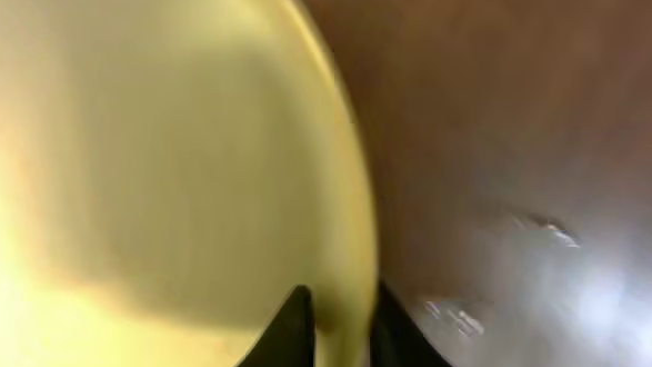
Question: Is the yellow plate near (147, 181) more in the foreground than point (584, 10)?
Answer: No.

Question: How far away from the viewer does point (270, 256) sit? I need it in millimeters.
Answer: The depth is 95 mm.

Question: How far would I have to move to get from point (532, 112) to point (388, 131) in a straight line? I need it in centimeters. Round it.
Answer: approx 3 cm

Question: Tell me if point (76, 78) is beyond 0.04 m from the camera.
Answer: Yes.

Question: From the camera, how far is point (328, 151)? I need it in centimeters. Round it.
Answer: I'd say 9 cm.

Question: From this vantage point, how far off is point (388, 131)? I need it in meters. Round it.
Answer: About 0.09 m from the camera.

